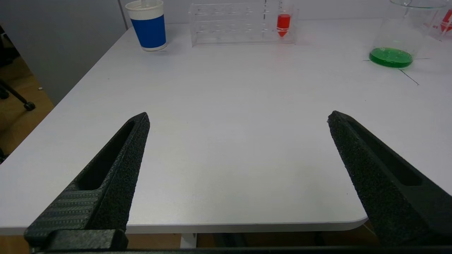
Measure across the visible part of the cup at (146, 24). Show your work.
True span ~ 6.7 cm
Edges: (133, 26), (164, 23)
Span in pixels = sqrt((164 - 133)**2 + (26 - 23)**2) = 31 px
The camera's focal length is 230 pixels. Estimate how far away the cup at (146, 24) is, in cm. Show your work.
Depth = focal length * true span / span in pixels = 230 * 6.7 / 31 = 49.7 cm
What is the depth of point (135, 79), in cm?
43.2
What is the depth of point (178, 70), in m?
0.45
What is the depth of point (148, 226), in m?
0.22
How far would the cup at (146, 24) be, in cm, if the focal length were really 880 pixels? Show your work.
Depth = focal length * true span / span in pixels = 880 * 6.7 / 31 = 190.2 cm
